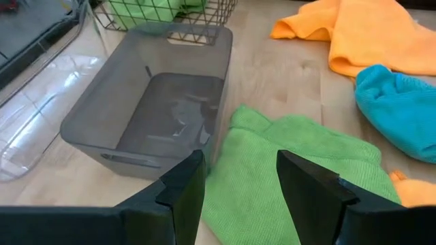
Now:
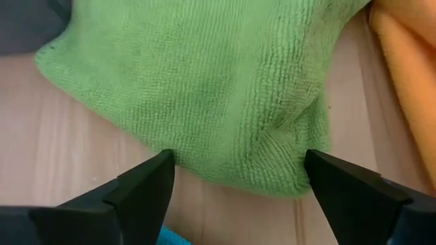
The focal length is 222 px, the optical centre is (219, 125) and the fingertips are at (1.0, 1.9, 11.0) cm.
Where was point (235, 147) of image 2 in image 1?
out of view
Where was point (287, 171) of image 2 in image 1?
out of view
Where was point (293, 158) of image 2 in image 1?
out of view
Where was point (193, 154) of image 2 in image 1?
out of view
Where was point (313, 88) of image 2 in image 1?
out of view
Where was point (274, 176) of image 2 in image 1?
out of view
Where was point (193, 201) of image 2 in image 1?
out of view
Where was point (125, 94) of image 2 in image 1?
[235, 230]
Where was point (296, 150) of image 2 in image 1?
out of view
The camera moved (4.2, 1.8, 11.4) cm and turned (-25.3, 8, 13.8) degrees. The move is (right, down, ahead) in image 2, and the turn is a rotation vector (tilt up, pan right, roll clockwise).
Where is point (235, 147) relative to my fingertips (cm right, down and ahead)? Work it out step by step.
Same point in image 1: out of view, so can't triangulate
Estimated depth ≈ 9.5 cm
Right of the camera = (x - centre x) · depth / focal length = (235 - 219) · 9.5 / 222 = 0.7 cm
Down from the camera = (y - centre y) · depth / focal length = (147 - 125) · 9.5 / 222 = 0.9 cm
Offset = (right, down, depth) - fingertips = (0.7, 0.9, 9.5) - (1.0, 1.9, 11.0) = (-0.3, -1.0, -1.5) cm
Would closing now pinch that exact spot? maybe
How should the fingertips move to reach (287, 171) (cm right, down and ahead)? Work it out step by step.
Same point in image 1: out of view, so can't triangulate
Estimated depth ≈ 10.0 cm
Right of the camera = (x - centre x) · depth / focal length = (287 - 219) · 10.0 / 222 = 3.1 cm
Down from the camera = (y - centre y) · depth / focal length = (171 - 125) · 10.0 / 222 = 2.1 cm
Offset = (right, down, depth) - fingertips = (3.1, 2.1, 10.0) - (1.0, 1.9, 11.0) = (2.1, 0.2, -1.0) cm
Would closing now pinch that exact spot? maybe
